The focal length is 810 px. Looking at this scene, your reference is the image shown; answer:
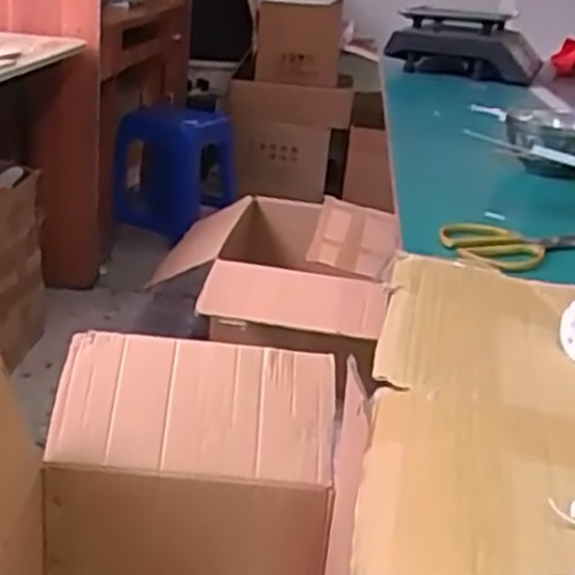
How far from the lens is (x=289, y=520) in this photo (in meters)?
1.127

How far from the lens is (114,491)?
3.731 feet

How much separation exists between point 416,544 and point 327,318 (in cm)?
137.3

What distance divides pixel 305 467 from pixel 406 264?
1.923 feet

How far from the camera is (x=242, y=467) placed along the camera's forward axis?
1129mm

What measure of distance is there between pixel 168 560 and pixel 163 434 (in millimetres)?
184

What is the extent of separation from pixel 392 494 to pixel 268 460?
2.430ft

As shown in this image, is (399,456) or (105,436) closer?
(399,456)

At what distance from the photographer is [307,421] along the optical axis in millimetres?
1184

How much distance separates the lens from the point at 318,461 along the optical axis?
1147 mm

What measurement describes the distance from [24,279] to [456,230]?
1.463 metres

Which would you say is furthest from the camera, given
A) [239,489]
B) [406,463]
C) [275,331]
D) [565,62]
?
[565,62]

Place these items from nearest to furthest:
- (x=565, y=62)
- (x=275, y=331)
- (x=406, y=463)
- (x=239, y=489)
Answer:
(x=406, y=463) → (x=239, y=489) → (x=275, y=331) → (x=565, y=62)

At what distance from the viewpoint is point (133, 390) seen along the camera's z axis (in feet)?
3.867

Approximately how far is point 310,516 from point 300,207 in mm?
1467

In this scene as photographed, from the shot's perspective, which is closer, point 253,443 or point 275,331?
point 253,443

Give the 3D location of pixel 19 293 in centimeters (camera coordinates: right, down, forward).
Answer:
(-65.6, 1.4, 193.6)

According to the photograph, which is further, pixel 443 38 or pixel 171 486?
pixel 443 38

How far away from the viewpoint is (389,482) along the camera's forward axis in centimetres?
42.7

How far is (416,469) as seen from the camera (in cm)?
43.0

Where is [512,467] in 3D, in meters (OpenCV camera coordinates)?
(0.114, 0.092, 0.425)

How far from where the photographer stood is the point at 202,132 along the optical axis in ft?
9.334

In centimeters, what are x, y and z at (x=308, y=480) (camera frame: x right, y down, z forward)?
(2.8, 26.5, 113.0)
